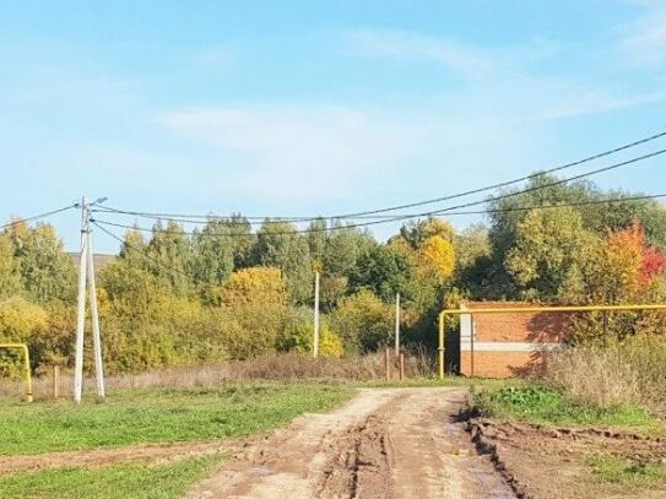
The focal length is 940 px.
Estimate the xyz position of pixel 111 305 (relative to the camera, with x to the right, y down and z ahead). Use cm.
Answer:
(-1242, 317, 5322)

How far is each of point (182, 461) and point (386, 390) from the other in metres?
14.9

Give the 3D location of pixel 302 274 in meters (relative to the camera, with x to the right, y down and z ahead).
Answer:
(-2.49, 2.01, 76.78)

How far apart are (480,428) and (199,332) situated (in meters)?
33.5

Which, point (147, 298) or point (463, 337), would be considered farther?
point (147, 298)

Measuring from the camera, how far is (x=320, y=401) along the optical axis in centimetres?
2431

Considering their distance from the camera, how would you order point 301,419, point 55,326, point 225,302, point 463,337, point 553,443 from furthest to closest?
point 225,302 > point 55,326 > point 463,337 > point 301,419 > point 553,443

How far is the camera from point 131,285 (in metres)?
53.6

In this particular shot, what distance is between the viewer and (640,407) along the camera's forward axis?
64.1ft

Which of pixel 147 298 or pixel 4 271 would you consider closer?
pixel 147 298

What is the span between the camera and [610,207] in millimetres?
50673

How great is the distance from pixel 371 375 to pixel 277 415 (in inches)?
619

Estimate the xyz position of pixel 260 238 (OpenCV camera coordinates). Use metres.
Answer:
(-6.02, -0.91, 78.82)

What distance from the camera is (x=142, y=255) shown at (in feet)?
227

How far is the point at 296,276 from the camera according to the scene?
76.7 metres

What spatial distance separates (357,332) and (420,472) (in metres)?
35.7

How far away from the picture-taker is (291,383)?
3415 cm

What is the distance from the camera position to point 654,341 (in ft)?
76.5

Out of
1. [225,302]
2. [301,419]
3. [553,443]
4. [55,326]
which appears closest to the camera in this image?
[553,443]

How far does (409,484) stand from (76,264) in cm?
7175

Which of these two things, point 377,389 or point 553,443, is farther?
point 377,389

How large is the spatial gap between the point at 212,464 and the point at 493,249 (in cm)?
4248

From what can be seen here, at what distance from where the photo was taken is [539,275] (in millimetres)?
45277
